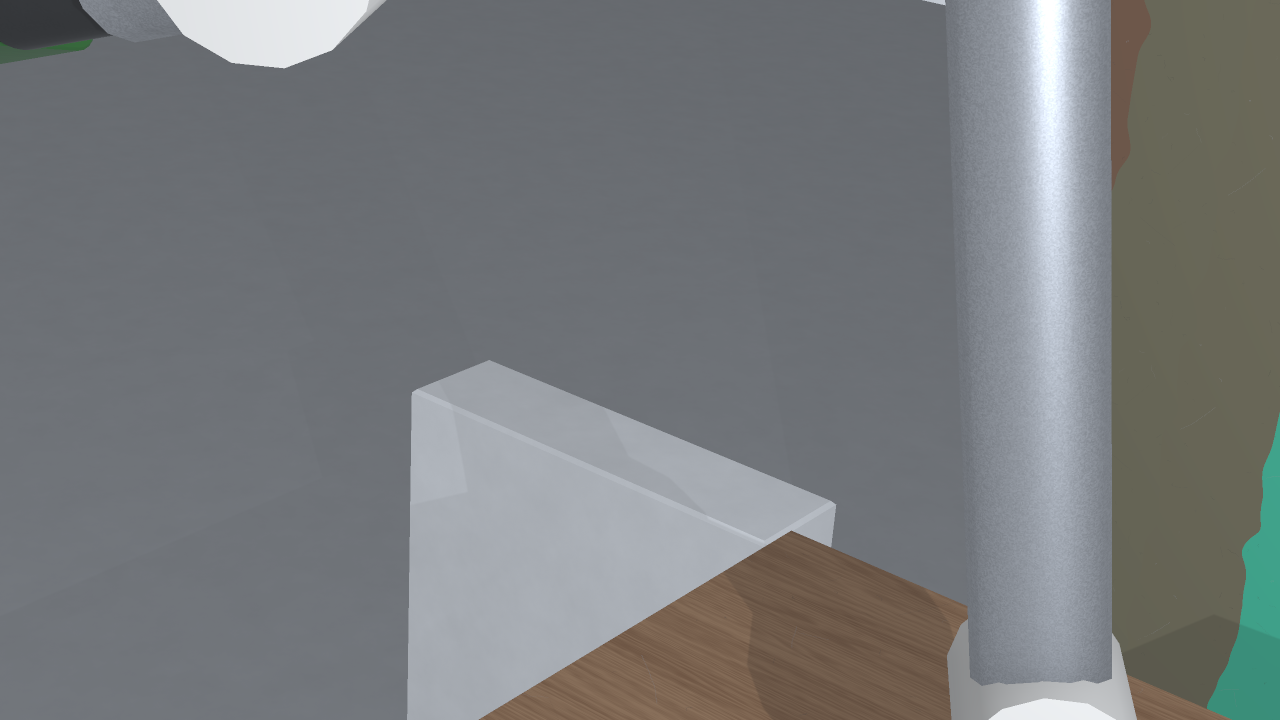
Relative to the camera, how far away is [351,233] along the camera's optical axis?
360.5 cm

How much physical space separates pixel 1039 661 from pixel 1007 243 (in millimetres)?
167

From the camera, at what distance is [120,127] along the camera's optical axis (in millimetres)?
4127

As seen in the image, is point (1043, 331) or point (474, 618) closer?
point (1043, 331)

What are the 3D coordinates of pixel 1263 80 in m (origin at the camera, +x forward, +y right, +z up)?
(1.149, 0.388, 0.174)

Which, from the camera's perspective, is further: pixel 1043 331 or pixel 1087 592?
pixel 1087 592

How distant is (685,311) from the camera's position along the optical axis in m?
3.346

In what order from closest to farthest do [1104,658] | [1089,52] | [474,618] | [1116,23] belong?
[1089,52]
[1104,658]
[1116,23]
[474,618]

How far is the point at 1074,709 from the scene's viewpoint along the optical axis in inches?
27.06

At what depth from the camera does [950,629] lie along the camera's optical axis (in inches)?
38.92

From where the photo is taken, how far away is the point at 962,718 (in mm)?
715

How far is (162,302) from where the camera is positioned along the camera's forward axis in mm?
3232

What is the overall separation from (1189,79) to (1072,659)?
1.957 ft

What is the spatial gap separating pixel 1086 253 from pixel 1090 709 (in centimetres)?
17.5

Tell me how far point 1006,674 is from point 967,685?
27mm

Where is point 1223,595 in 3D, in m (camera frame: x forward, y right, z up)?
(1.267, 0.400, -0.162)

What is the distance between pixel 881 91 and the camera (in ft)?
15.784

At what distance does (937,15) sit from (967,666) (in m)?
5.121

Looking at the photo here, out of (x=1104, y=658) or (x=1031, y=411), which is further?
(x=1104, y=658)

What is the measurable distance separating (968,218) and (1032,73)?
0.192ft

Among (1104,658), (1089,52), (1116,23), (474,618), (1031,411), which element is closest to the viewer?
(1089,52)

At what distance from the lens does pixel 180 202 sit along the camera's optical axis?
3705 mm

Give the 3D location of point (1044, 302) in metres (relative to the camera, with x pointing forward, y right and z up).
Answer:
(0.638, 0.140, 0.020)
